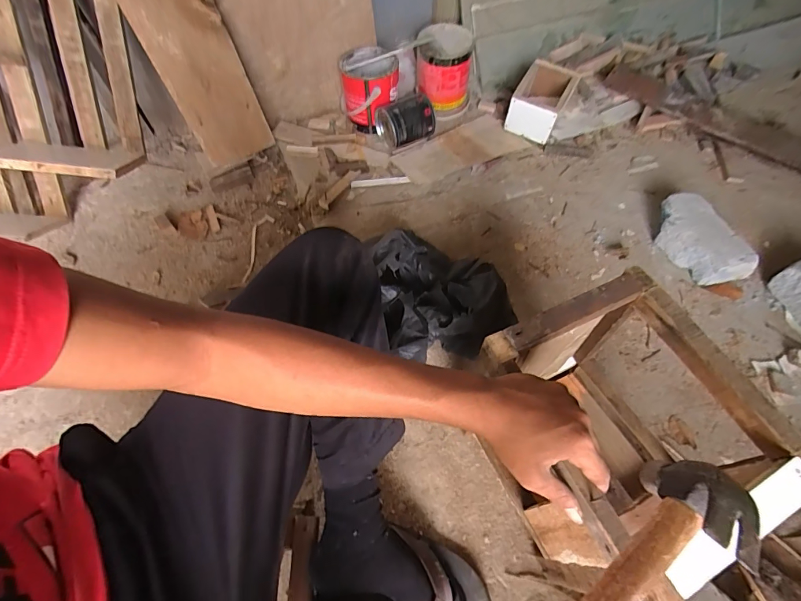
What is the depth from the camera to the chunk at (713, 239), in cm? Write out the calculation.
Opposite edges: (665, 198), (744, 279)
Physical size parallel to the image plane ~ 24.5 cm
Size in pixels = sqrt((744 - 665)**2 + (279 - 198)**2) = 113 px
Focal length ~ 400 px
Distance from the camera = focal length * physical size / size in pixels = 400 * 24.5 / 113 = 86.7 cm
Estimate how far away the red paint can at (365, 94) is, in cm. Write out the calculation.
Opposite edges: (369, 45), (369, 132)
Physical size parallel to the image plane ~ 23.1 cm
Size in pixels = 132 - 45 = 87 px
Distance from the camera = focal length * physical size / size in pixels = 400 * 23.1 / 87 = 106.2 cm
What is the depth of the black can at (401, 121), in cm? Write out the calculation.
Opposite edges: (376, 133), (434, 110)
Physical size parallel to the image plane ~ 16.1 cm
Size in pixels = sqrt((434 - 376)**2 + (133 - 110)**2) = 62 px
Distance from the camera = focal length * physical size / size in pixels = 400 * 16.1 / 62 = 103.9 cm
